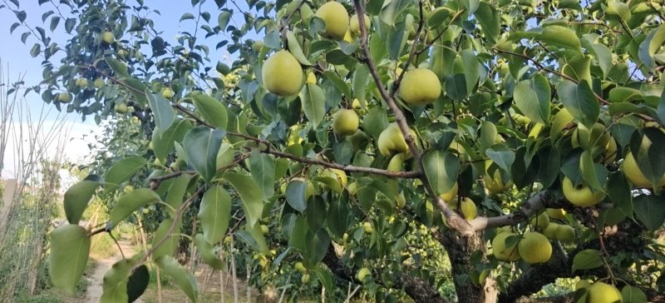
<question>Which of these is closer to the viewer: the ripe pear at <283, 74> or the green leaf at <68, 255>?</question>
<answer>The green leaf.</answer>
<question>how long is the green leaf at <68, 255> actually, not in the image
(in centimetres) No need to be exact.</question>
<answer>10 cm.</answer>
<question>How wide must the gripper open to fit around the green leaf at <68, 255>? (in centimetres) No need to be exact.</question>
<answer>5 cm.</answer>
<question>Give me the width of the ripe pear at <283, 74>, please. (in centimetres) No need to be exact.</question>
<answer>8 cm.</answer>
